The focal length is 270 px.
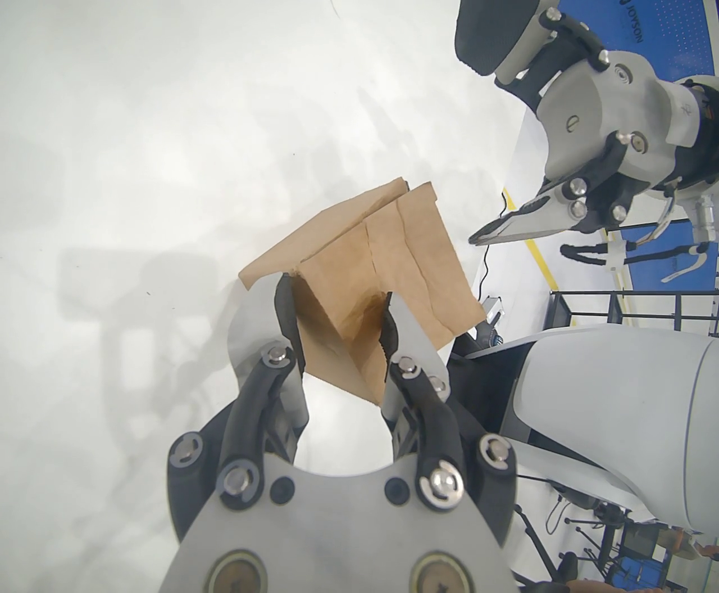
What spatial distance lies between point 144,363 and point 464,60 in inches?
10.20

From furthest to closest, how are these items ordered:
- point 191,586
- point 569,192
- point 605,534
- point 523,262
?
point 605,534 → point 523,262 → point 569,192 → point 191,586

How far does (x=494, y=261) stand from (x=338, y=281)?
64.54 inches

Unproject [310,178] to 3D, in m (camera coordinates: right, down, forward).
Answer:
(-0.024, -0.089, 0.192)

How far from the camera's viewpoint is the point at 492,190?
362 mm

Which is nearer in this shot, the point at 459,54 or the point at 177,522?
the point at 177,522

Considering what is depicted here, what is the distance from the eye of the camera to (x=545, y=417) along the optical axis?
354mm

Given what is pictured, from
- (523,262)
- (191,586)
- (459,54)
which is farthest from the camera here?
(523,262)

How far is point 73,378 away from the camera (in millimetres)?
118

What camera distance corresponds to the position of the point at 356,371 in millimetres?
127

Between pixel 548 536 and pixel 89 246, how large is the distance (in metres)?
3.795

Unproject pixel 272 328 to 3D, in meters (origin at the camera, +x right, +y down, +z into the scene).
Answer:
(-0.025, 0.010, 0.095)

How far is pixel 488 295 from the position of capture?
1.476 m

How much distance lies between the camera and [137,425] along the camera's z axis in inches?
5.27

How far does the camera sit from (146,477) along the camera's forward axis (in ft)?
0.447

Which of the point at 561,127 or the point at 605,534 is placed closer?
the point at 561,127

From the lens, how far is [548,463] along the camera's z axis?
36.6 centimetres

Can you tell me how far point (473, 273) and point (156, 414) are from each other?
34.4 centimetres

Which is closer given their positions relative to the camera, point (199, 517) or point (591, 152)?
point (199, 517)

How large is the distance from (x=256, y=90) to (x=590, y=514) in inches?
178.44

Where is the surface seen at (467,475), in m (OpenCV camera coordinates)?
(0.032, 0.045, 0.068)

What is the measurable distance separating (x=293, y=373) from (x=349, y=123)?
21.0 centimetres

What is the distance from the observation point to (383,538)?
49mm
